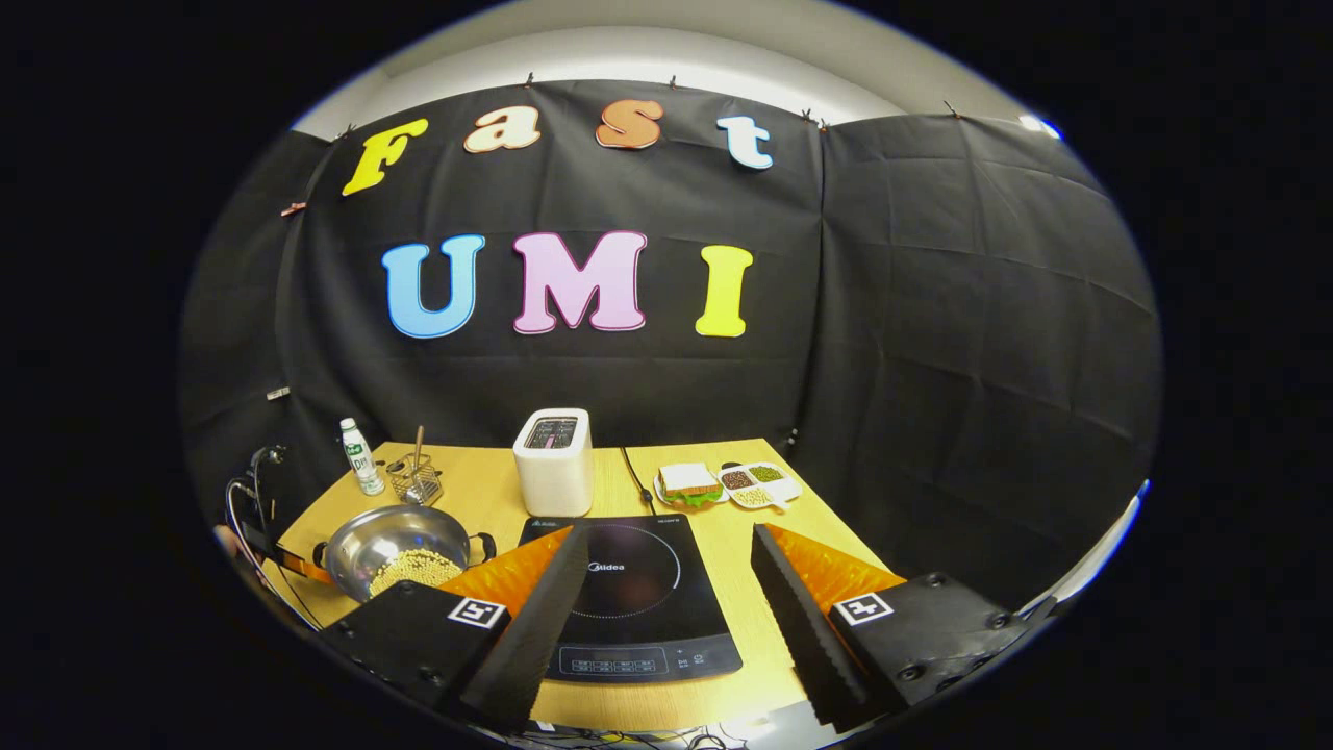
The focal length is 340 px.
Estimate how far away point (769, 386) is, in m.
1.144
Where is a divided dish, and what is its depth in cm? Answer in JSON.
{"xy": [758, 483], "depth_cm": 67.5}
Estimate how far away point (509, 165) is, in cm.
69.1
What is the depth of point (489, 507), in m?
0.585
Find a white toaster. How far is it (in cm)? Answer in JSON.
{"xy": [555, 461], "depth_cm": 53.4}
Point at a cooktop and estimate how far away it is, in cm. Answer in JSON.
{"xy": [626, 582], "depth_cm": 37.5}
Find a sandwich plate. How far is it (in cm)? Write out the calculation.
Location: (687, 483)
Edges: (656, 487), (721, 483)
Apparent size = sqrt((721 - 656)**2 + (487 - 483)**2) = 65 px
Actual size ~ 12.7 cm
Depth = focal length * actual size / apparent size = 340 * 12.7 / 65 = 66.4 cm
